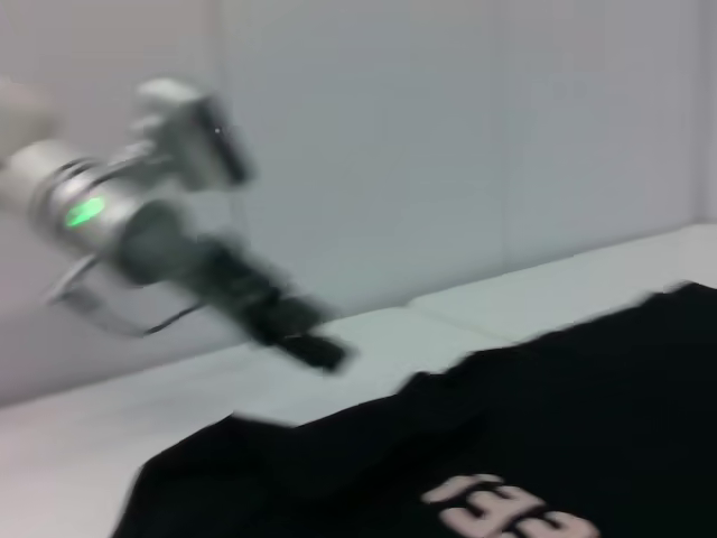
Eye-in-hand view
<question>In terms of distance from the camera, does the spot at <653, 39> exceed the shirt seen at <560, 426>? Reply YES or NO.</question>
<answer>YES</answer>
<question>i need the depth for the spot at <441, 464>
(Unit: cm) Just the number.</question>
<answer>47.3</answer>
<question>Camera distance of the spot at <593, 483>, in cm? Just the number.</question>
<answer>42.8</answer>
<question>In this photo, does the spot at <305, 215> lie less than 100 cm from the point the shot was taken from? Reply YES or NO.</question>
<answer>YES</answer>
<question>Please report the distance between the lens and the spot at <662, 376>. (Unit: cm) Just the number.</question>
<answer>56.7</answer>
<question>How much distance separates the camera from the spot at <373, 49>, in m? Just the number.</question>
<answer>0.836</answer>
